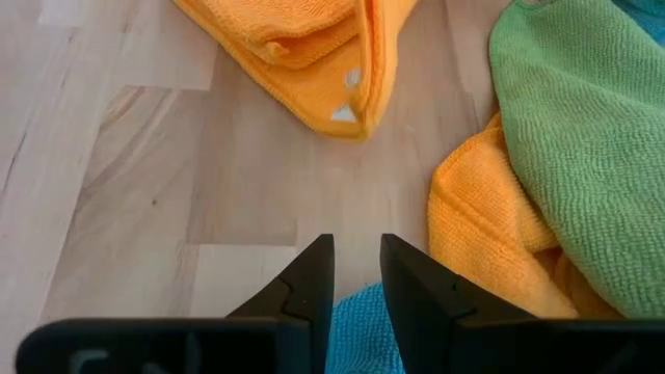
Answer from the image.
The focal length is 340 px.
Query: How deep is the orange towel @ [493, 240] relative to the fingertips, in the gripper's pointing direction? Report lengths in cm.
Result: About 2.6 centimeters along the axis.
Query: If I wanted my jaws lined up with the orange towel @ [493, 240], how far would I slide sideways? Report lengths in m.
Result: That's 0.056 meters to the right.
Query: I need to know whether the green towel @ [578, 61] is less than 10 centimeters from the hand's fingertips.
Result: Nope.
